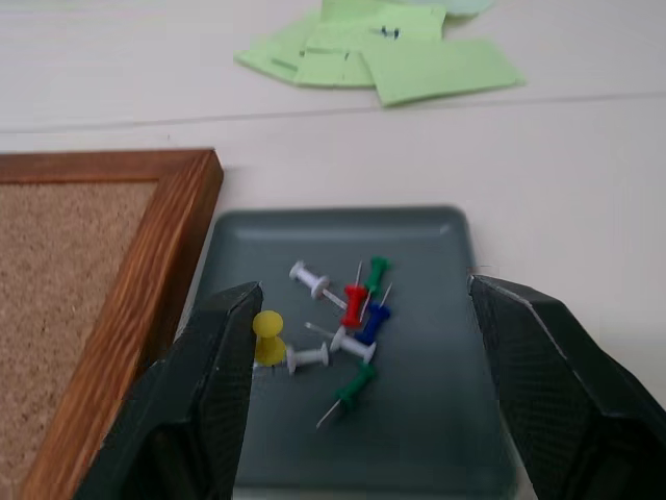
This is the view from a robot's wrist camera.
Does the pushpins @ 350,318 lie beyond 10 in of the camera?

No

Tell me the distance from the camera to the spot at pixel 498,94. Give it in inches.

8.9

